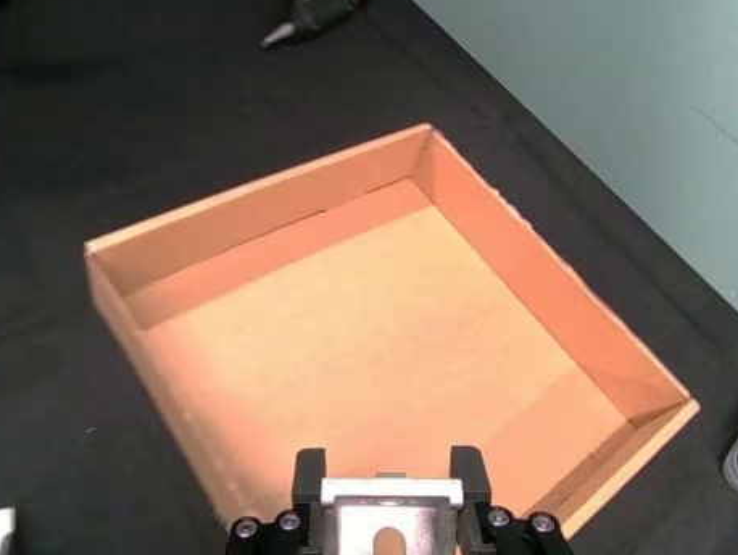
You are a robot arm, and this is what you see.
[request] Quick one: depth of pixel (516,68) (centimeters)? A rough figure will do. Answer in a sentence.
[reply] The distance from the camera to pixel (516,68) is 79 cm.
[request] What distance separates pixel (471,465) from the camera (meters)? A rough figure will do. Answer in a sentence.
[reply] The distance from the camera to pixel (471,465) is 0.16 m.
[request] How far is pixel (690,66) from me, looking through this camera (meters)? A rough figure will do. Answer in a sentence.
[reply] Along the camera's viewing axis, pixel (690,66) is 0.63 m out.
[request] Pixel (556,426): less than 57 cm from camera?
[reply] yes
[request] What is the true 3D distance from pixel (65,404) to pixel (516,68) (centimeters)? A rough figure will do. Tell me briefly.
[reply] Straight-line distance, pixel (65,404) to pixel (516,68): 69 cm.
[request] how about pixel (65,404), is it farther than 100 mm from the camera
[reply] yes
